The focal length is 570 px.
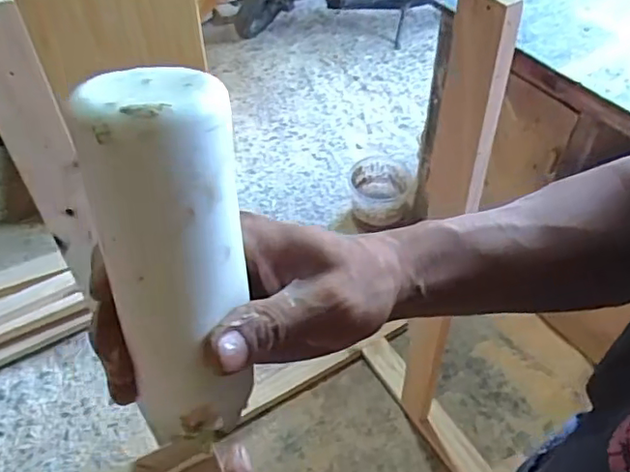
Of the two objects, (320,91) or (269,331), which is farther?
(320,91)

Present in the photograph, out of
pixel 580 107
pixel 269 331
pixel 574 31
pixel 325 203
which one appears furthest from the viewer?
pixel 325 203

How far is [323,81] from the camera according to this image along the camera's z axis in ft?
8.236

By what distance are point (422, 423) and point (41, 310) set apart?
1092 millimetres

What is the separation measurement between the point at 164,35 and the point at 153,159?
63.86 inches

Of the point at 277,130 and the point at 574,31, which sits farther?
the point at 277,130

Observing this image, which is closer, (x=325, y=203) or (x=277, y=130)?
(x=325, y=203)

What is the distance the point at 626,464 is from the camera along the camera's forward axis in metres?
0.259

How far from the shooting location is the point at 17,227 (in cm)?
192.6

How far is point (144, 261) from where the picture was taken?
203 millimetres

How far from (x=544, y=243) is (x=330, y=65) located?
238.8cm

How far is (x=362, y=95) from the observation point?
2.420 metres

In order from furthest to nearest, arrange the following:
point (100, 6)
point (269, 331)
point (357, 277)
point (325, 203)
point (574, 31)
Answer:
point (325, 203) → point (100, 6) → point (574, 31) → point (357, 277) → point (269, 331)

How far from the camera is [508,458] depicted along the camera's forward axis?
54.74 inches

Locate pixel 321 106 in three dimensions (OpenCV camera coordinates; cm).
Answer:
(2.6, -53.7, 238.0)

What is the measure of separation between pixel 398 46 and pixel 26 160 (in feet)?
7.398

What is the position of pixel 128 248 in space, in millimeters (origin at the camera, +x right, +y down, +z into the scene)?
(-66, 4, 200)

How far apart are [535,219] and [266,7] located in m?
2.479

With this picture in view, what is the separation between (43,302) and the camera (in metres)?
1.624

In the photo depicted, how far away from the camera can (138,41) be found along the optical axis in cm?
163.3

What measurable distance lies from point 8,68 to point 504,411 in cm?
132.3

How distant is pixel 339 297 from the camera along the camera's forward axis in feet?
0.840

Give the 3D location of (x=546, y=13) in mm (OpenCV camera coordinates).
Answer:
(524, -504, 1293)
